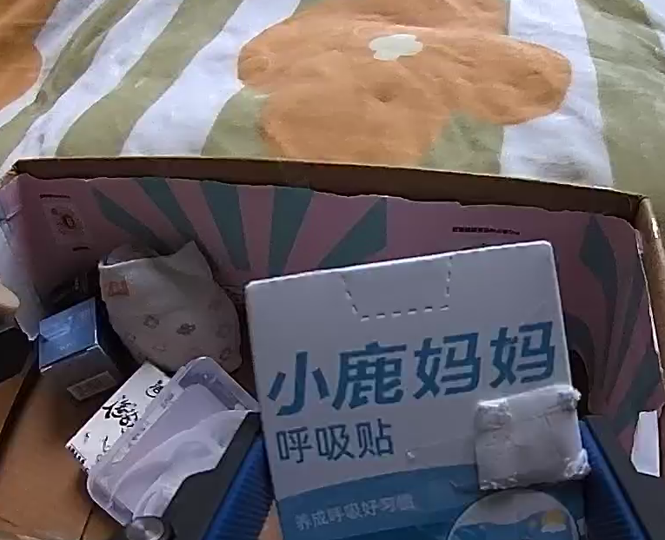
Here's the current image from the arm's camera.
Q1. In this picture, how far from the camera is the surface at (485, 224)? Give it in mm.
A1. The camera is 197 mm from the surface at (485, 224).

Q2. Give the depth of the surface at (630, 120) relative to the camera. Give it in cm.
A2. Maybe 29.7 cm.

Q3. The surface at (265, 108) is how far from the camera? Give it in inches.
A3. That's 14.9 in.

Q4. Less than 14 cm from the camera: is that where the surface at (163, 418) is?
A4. No

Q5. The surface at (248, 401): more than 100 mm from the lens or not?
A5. Yes

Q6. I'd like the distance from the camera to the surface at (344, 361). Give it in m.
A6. Its depth is about 0.105 m.

